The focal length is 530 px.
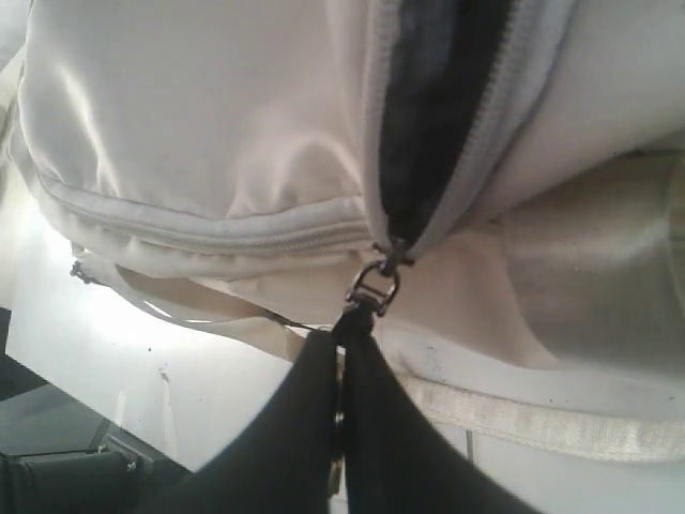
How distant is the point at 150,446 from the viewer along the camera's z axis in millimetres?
525

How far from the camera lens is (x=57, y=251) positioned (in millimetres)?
851

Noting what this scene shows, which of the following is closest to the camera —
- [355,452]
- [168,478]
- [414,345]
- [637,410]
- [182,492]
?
[182,492]

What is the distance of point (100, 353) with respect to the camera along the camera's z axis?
65.7cm

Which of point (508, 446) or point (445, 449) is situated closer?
point (445, 449)

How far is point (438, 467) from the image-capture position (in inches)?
2.74

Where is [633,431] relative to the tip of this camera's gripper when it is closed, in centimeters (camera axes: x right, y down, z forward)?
(12.0, 4.8, 9.7)

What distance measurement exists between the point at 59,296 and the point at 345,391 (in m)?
0.832

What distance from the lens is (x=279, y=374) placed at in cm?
39.2

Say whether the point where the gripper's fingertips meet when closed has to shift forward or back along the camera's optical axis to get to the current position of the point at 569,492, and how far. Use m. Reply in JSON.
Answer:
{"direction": "forward", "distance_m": 0.113}

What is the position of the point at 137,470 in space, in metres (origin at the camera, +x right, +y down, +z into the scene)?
(-0.198, 0.231, 0.520)

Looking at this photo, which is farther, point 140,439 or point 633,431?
point 140,439

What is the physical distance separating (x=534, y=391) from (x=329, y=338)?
0.175 m

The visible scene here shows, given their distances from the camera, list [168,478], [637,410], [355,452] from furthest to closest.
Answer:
1. [168,478]
2. [637,410]
3. [355,452]

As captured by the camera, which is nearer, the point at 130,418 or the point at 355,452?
the point at 355,452

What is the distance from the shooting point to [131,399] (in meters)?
0.573

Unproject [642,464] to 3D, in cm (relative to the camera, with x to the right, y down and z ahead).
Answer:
(12.1, 9.3, 21.4)

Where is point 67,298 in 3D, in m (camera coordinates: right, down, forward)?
(-0.399, 0.094, 0.778)

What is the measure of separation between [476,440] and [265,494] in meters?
0.234

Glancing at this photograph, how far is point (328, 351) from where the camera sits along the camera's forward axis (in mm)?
105

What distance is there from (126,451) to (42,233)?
54.3 centimetres

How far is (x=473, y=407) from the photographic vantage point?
27.1 cm

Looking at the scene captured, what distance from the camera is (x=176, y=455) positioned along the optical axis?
48.6cm

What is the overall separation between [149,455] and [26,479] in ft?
0.341

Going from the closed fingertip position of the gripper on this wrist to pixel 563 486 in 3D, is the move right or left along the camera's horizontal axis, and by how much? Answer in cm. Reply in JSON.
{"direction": "right", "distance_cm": 9.9}

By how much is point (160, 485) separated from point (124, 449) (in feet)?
0.233

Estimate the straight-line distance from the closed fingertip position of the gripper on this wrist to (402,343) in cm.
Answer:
19.7
